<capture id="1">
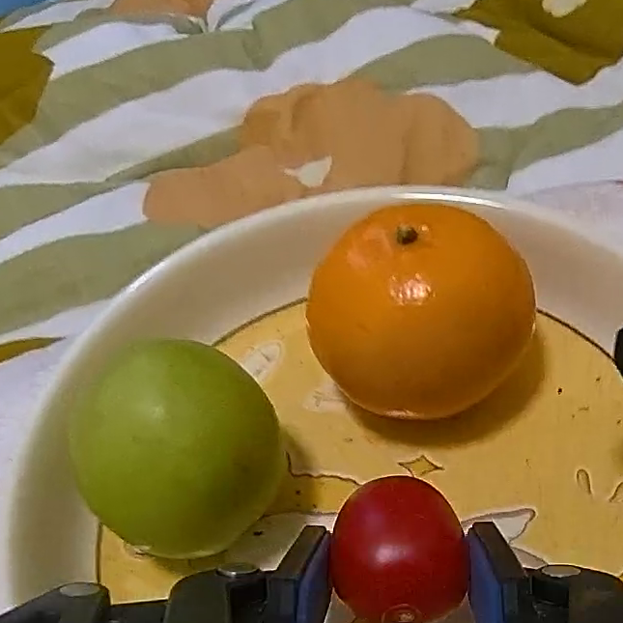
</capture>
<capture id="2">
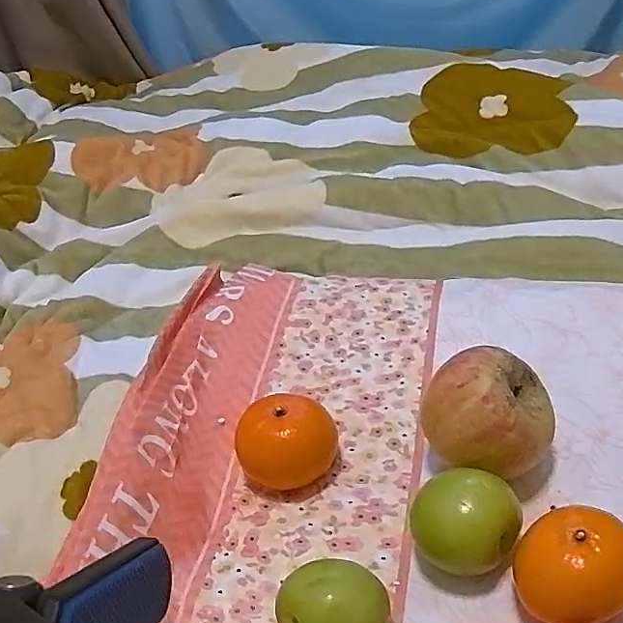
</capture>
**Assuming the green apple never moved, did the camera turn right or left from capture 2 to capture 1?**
right

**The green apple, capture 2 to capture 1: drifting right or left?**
left

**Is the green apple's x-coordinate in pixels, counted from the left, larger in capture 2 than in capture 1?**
yes

